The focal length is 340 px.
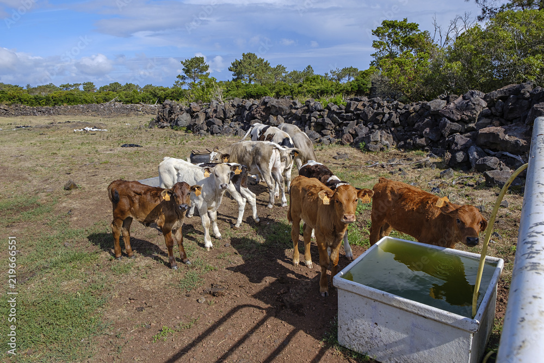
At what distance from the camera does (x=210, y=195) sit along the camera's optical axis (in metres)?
7.04

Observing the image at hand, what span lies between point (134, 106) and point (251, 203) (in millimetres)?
38745

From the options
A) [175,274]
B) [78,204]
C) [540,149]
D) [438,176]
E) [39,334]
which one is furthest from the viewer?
[438,176]

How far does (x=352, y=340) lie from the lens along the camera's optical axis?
400cm

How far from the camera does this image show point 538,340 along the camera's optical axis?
24.9 inches

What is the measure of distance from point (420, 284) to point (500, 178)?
6.72 metres

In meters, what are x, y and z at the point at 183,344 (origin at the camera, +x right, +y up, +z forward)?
(-1.13, -2.06, 4.30)

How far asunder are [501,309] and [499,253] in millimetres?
1723

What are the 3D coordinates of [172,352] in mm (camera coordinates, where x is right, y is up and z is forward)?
(-1229, -2109, 4168)

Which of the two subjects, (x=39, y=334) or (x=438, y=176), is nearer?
(x=39, y=334)

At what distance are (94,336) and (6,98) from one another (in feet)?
160

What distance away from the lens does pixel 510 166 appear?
10492 mm

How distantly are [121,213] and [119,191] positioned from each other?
41 centimetres

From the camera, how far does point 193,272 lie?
19.5 feet

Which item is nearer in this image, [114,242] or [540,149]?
[540,149]

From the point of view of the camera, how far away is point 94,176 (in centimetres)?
1193

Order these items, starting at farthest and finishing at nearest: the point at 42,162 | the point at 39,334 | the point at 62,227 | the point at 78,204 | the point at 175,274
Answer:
the point at 42,162 → the point at 78,204 → the point at 62,227 → the point at 175,274 → the point at 39,334

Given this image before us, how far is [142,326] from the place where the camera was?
4656mm

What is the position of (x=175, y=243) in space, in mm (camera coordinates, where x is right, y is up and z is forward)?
(-2004, -1294, 7066)

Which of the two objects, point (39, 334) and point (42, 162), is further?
point (42, 162)

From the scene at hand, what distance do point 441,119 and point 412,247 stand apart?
36.1 feet

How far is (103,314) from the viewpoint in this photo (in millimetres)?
4883

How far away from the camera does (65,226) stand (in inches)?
305
